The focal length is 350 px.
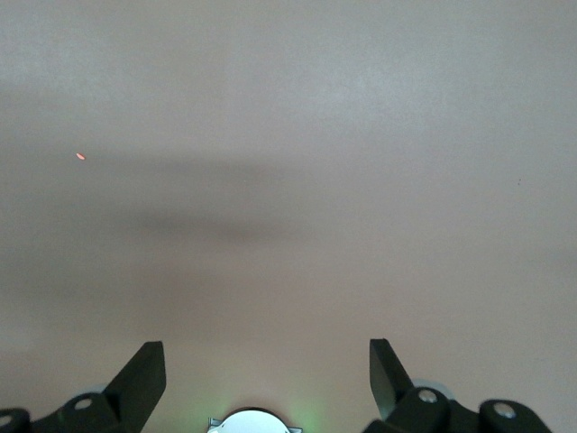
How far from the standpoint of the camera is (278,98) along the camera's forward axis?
1.737 feet

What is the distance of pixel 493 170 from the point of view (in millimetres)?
545

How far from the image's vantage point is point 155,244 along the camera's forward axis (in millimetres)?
602

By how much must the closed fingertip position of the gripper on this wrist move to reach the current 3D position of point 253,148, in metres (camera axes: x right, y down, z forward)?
(-0.048, -0.169, 0.387)

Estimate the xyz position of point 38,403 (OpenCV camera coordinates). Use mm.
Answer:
(-515, 379, 706)

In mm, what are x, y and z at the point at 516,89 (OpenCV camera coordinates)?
(334, -190, 512)

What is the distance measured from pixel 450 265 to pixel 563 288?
200 millimetres

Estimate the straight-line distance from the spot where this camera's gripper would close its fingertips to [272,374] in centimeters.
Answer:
55.6

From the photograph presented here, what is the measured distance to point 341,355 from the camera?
64.8cm

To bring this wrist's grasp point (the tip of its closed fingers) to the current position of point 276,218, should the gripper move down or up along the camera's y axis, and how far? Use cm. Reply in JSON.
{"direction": "up", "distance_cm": 5.8}

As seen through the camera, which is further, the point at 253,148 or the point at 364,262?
the point at 364,262

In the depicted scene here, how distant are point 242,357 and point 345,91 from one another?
19.82 inches

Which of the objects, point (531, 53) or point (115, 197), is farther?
point (115, 197)

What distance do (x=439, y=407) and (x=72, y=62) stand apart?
63.9 cm

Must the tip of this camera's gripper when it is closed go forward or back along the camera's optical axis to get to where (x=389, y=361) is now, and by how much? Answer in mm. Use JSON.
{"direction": "back", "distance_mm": 37}

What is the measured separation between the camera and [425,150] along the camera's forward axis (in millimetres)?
541

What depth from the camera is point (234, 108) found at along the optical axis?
0.536 m

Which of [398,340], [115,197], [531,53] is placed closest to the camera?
[531,53]

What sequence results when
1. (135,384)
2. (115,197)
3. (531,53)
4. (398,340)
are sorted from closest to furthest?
(135,384) < (531,53) < (115,197) < (398,340)

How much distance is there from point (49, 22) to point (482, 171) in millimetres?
696

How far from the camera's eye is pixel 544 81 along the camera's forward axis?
507mm

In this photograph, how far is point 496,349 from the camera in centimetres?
63.1

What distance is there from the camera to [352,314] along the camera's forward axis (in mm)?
623

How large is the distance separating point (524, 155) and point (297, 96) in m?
0.364

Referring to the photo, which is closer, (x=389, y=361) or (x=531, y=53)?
(x=389, y=361)

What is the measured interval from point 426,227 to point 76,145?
588 mm

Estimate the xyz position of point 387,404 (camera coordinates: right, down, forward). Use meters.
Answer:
(0.034, 0.066, 0.123)
